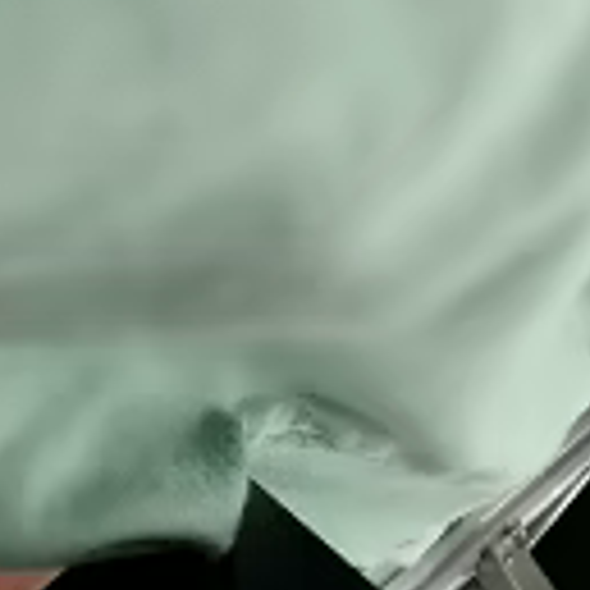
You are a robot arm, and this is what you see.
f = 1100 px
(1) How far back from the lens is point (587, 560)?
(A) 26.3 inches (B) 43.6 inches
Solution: A
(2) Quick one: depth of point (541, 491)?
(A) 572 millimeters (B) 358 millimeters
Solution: A
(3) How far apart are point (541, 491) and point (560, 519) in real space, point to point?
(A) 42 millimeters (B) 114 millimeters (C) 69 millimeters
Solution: B
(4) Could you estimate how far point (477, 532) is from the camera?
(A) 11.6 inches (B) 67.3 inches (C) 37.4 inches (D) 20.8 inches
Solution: D
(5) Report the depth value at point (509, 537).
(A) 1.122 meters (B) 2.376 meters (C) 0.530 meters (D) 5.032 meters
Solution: C
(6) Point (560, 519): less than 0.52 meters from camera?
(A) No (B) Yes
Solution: A
